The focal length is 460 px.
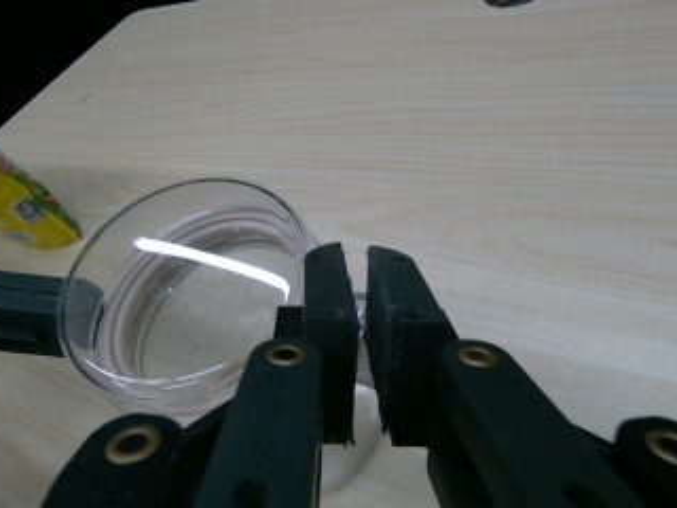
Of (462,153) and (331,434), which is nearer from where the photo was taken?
(331,434)

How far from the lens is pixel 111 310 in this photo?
0.144 m

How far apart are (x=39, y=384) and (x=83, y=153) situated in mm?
247

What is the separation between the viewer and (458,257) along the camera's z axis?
0.243m

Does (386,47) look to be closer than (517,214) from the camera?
No

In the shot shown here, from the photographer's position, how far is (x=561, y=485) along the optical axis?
4.8cm

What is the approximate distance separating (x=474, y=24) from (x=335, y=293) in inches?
14.73

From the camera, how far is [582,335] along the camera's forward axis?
0.663ft

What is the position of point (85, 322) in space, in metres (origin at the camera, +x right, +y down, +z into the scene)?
(-0.077, 0.021, 0.136)

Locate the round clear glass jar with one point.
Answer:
(185, 295)

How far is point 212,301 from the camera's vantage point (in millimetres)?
141

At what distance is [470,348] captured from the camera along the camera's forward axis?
2.94 inches

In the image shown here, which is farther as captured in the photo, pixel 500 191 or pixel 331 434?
pixel 500 191

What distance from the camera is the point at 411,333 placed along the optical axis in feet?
0.250

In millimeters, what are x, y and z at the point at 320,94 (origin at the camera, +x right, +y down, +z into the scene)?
(-15, -132, 379)

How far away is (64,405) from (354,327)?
0.244m

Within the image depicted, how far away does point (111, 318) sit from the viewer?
0.141 metres

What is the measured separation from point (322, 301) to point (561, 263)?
18.1 centimetres
